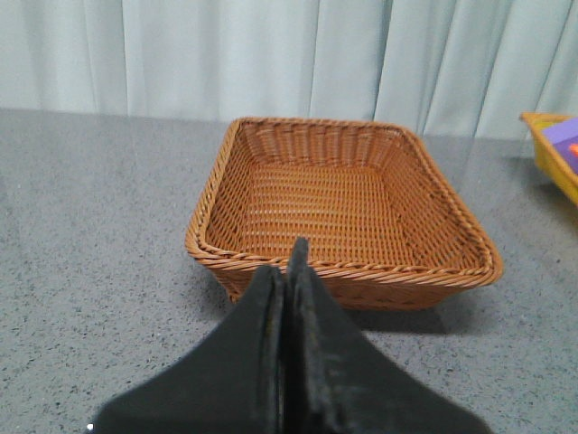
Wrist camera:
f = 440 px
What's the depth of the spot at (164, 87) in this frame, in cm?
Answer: 76cm
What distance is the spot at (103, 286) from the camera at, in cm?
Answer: 38cm
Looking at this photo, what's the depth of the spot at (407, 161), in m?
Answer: 0.54m
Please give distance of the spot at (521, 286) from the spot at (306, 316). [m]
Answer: 0.40m
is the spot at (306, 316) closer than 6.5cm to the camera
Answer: Nope
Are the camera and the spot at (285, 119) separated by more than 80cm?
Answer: Nope
